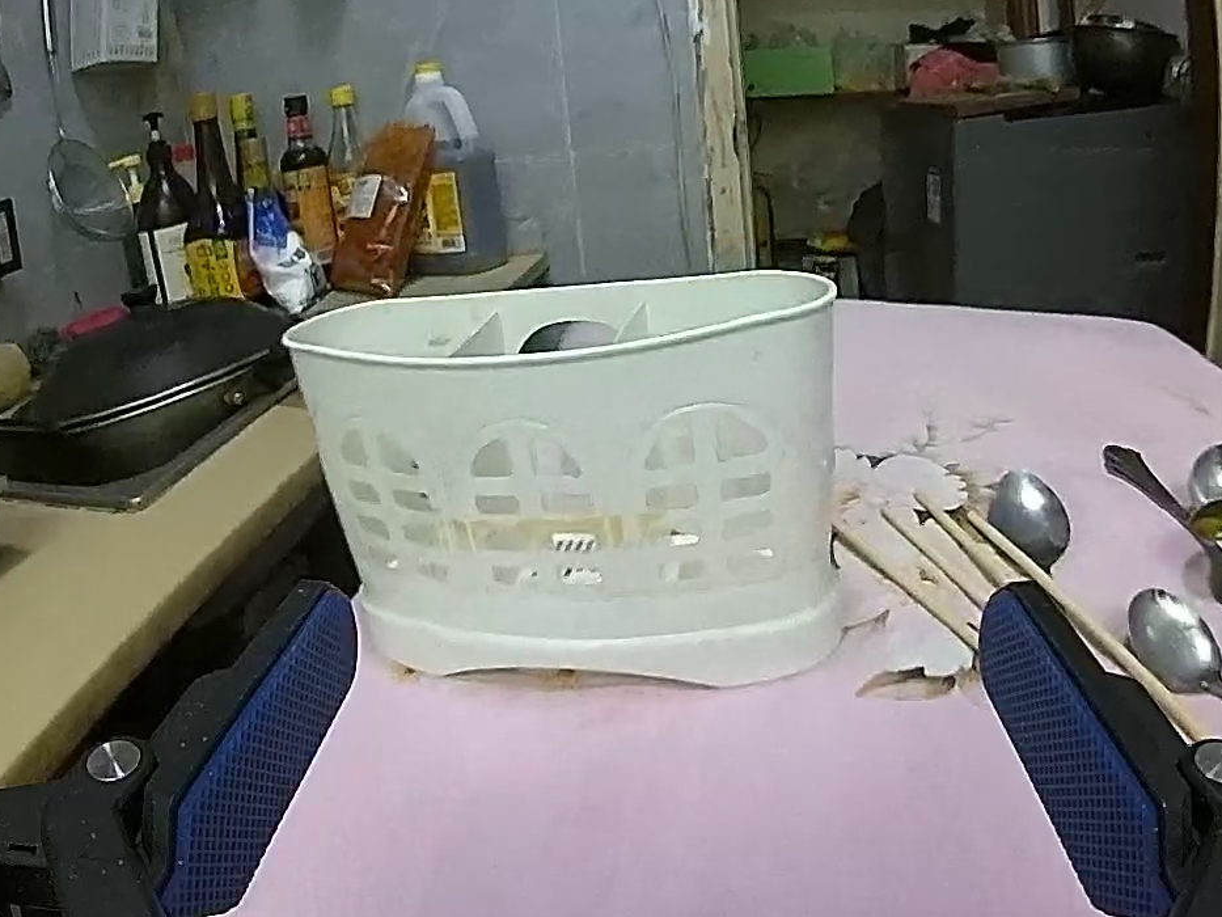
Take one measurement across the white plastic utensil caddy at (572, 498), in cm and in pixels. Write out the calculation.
True size: about 13.7 cm
Edge pixels: (557, 289), (585, 667)
Apparent size = sqrt((585 - 557)^2 + (667 - 289)^2) = 379 px
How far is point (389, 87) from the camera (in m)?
0.94
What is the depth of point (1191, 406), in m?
0.40
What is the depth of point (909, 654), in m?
0.26
